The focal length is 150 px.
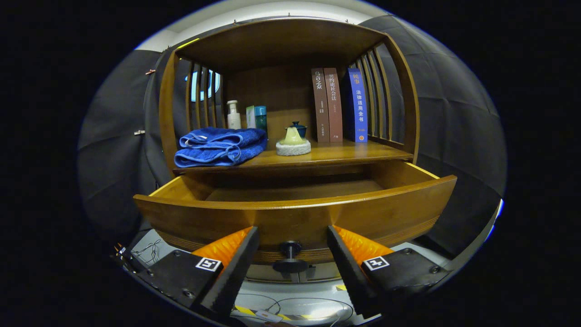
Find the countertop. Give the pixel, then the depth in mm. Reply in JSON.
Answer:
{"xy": [336, 156], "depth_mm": 263}

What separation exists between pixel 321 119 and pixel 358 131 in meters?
0.116

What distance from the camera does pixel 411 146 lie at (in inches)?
9.54

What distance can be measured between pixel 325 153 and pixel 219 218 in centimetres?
23.3

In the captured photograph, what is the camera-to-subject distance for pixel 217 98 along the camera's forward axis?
46.9cm

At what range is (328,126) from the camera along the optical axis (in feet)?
1.320

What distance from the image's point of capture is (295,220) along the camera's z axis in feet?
0.427

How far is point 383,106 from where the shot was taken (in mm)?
343

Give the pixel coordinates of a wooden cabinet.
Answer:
(169,113)

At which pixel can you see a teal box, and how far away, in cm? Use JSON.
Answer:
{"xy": [260, 117], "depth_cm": 44.0}

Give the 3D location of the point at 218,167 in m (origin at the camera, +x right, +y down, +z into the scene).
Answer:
(-0.139, -0.005, 0.248)

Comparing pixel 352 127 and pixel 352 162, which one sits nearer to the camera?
pixel 352 162

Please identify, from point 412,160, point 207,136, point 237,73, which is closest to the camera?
point 412,160

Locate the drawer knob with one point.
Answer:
(289, 256)

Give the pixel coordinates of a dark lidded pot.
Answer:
(299,129)

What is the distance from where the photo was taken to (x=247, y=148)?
28.9 centimetres

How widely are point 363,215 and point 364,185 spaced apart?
0.268m

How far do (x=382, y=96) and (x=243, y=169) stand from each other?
1.464 ft

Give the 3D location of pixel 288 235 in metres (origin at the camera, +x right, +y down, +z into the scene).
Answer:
(-0.006, 0.076, 0.135)

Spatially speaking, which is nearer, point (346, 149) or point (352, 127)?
point (346, 149)

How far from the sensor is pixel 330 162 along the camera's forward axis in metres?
0.247

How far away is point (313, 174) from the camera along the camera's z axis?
17.93 inches
